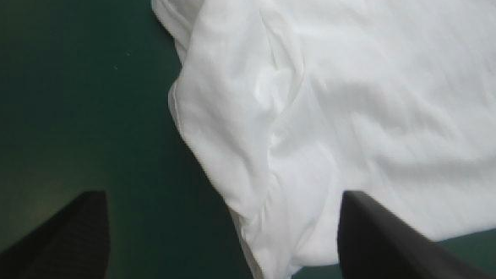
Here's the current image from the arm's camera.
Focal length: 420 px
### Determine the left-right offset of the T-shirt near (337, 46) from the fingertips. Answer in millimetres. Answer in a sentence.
The lateral move that lines the hand up with the T-shirt near (337, 46) is 85 mm to the right.

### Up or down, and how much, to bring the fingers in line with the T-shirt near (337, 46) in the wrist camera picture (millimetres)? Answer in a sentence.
In the wrist camera image, the vertical offset of the T-shirt near (337, 46) from the gripper's pointing line is 7 mm up.

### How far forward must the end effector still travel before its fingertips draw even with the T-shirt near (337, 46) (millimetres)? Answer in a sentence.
The approach-axis offset between the TCP and the T-shirt near (337, 46) is 201 mm.

